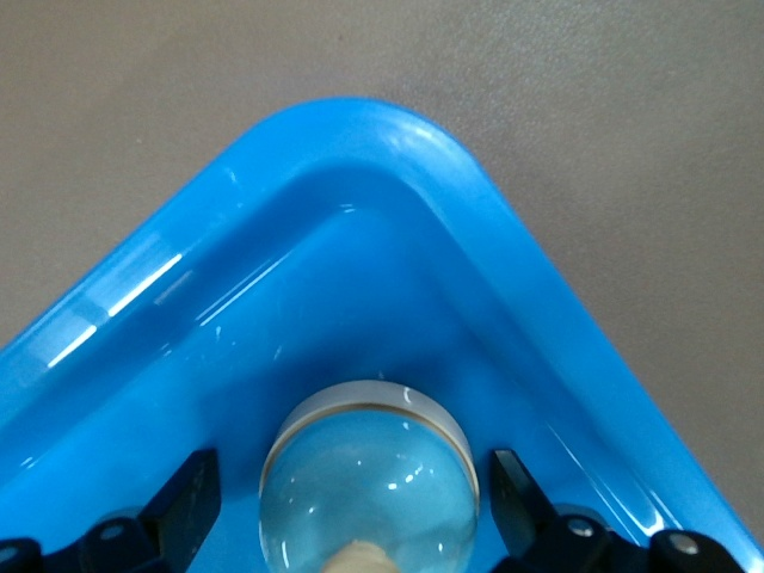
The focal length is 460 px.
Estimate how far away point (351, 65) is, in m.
0.125
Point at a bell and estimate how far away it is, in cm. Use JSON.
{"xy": [370, 478], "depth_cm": 11.0}
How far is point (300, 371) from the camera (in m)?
0.139
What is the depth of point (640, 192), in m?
0.129
